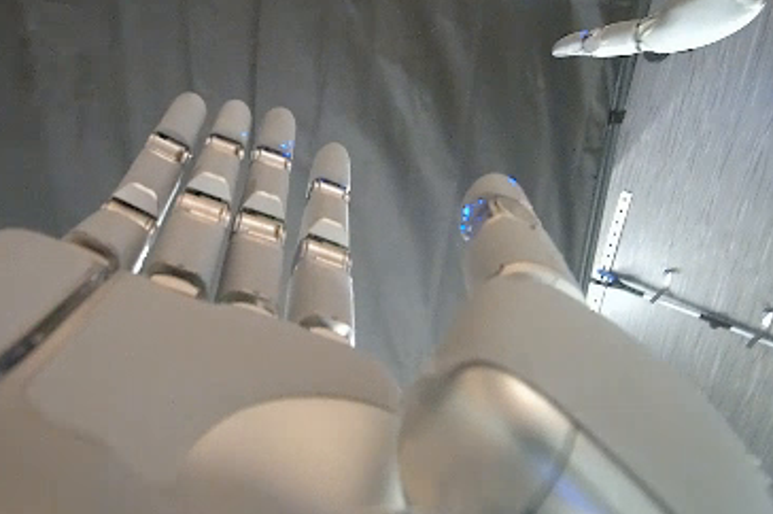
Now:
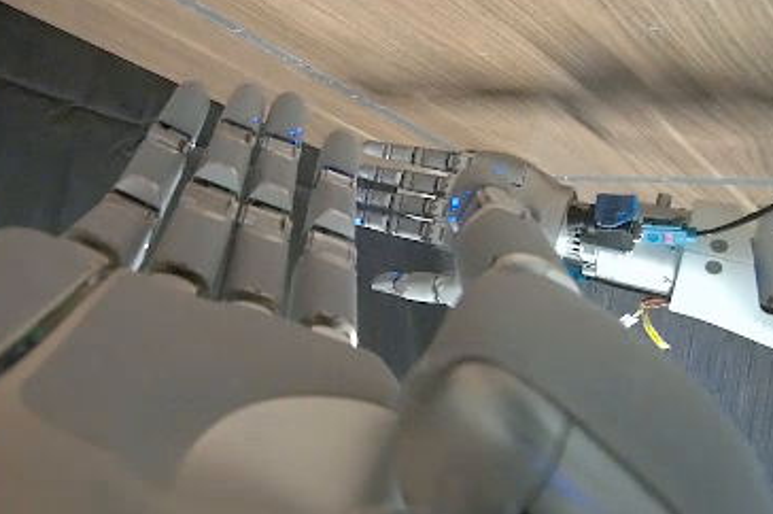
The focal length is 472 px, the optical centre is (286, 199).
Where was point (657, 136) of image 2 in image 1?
out of view
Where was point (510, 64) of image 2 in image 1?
out of view
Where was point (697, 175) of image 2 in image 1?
out of view
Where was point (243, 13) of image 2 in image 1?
out of view
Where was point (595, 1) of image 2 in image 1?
out of view
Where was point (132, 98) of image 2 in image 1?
out of view
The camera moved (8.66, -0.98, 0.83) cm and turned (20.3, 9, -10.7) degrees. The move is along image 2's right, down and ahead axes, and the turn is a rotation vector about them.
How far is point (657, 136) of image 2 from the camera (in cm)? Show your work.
In image 1: out of view, so can't triangulate
Estimated depth ≈ 42.2 cm
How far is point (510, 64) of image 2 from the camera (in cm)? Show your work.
In image 1: out of view, so can't triangulate
Estimated depth ≈ 37.9 cm
